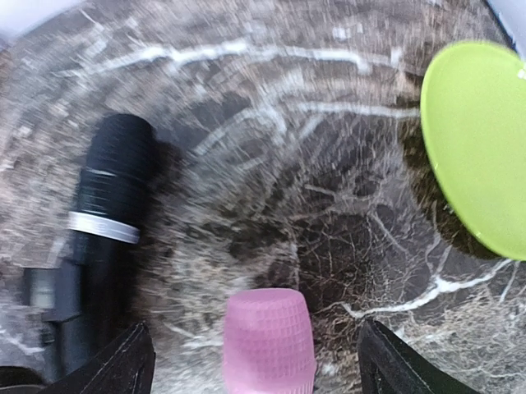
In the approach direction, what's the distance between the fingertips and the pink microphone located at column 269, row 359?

approx. 0.6 cm

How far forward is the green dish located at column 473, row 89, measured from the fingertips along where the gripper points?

approx. 9.6 cm

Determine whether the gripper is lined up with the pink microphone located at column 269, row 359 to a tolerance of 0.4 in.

no

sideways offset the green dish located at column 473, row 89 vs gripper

right by 14.6 cm

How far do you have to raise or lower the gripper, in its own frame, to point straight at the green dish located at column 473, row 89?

up by 9.2 cm

